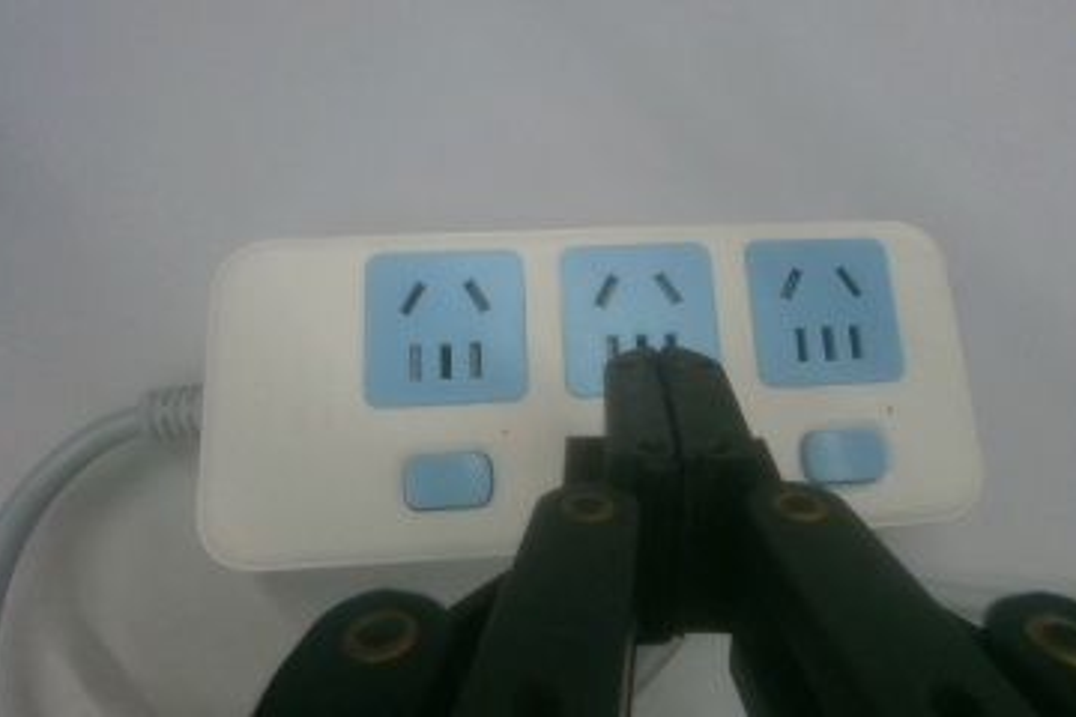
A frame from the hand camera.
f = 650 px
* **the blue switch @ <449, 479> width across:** 0.4 inches.
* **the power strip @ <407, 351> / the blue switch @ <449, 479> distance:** 1.1 inches.
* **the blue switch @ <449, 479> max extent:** 0.7 inches.
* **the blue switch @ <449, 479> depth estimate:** 5.3 inches.
